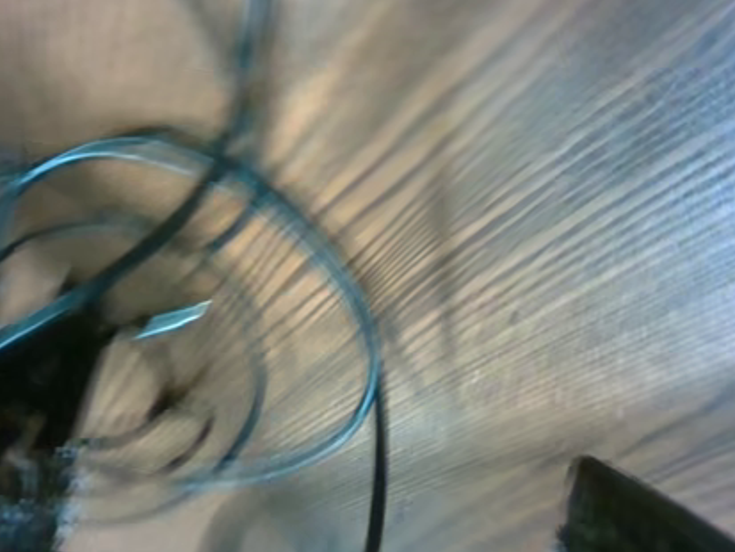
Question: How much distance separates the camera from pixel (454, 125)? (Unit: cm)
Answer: Roughly 16 centimetres.

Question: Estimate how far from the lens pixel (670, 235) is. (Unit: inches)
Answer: Roughly 6 inches.

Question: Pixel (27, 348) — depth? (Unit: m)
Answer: Roughly 0.19 metres.

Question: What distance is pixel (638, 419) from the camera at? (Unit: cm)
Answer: Roughly 21 centimetres.

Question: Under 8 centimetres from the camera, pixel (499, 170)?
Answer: Nope.

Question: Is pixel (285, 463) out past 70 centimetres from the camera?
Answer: Nope.

